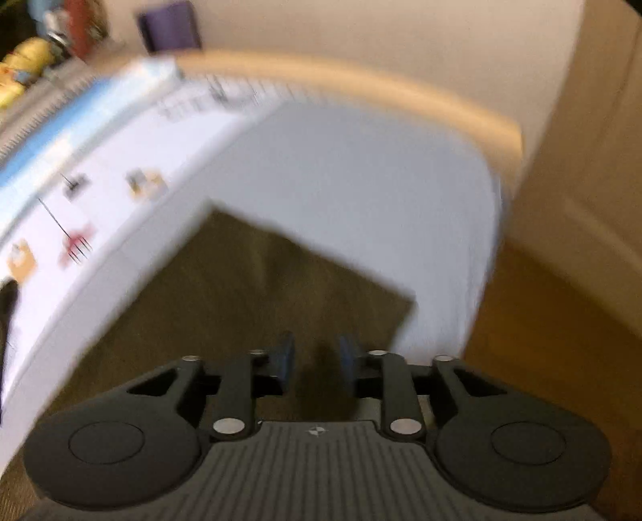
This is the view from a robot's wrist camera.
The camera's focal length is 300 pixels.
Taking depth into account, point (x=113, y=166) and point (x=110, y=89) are 43.2 centimeters apart.
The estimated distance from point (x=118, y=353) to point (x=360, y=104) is 47.6 centimeters.
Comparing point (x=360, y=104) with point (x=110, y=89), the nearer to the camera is point (x=360, y=104).
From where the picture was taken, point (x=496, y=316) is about 65.7 centimeters away.
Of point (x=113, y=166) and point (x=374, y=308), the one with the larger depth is point (x=113, y=166).
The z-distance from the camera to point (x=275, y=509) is 3.5 centimeters.
